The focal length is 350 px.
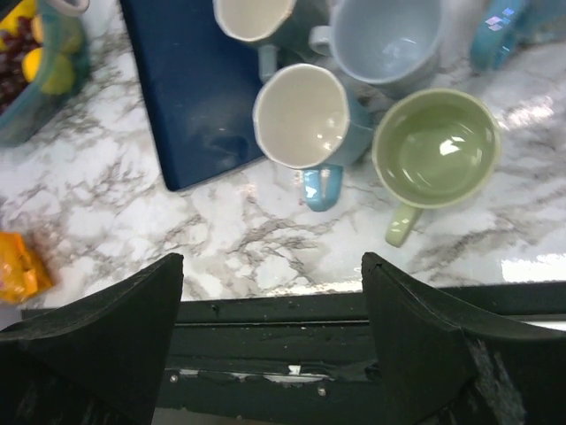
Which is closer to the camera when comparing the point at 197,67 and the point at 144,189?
the point at 197,67

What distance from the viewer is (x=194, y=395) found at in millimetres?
500

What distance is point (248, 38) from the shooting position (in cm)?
29.4

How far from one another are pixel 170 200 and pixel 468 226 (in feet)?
1.25

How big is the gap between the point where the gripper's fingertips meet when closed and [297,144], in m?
0.17

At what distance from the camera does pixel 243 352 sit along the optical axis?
1.502 ft

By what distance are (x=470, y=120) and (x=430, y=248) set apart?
0.410ft

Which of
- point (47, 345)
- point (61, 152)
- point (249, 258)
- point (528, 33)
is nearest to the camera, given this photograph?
point (47, 345)

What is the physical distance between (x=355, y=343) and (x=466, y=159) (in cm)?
22.5

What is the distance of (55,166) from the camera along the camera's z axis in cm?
62.0

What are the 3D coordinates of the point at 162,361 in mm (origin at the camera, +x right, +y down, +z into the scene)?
(-44, 52, 123)

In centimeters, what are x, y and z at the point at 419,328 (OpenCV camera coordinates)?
(3.3, 2.8, 8.4)

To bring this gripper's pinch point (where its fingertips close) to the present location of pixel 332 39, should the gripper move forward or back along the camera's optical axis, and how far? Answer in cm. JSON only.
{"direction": "forward", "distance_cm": 12.6}

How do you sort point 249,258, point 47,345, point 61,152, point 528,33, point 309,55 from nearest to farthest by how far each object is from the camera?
point 47,345
point 528,33
point 309,55
point 249,258
point 61,152

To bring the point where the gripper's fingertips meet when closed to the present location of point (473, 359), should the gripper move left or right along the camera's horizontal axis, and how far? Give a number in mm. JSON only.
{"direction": "right", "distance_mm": 39}

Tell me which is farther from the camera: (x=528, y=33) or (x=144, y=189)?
(x=144, y=189)

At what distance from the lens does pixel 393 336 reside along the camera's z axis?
0.341 ft

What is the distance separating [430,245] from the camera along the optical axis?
34.2 cm

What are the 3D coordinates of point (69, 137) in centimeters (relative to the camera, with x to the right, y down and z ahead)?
(-37.4, -13.3, 59.5)

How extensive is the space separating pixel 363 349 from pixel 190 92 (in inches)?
15.27

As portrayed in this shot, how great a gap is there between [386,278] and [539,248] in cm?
27.0

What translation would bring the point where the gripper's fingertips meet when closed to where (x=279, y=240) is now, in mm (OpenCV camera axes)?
(-2, 12, 272)

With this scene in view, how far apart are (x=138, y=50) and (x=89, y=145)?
0.18 metres

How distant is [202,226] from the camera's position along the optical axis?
0.47 metres

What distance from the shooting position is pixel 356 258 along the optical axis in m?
0.38

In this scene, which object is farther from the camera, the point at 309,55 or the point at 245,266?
the point at 245,266

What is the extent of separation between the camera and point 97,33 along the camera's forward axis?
0.54 metres
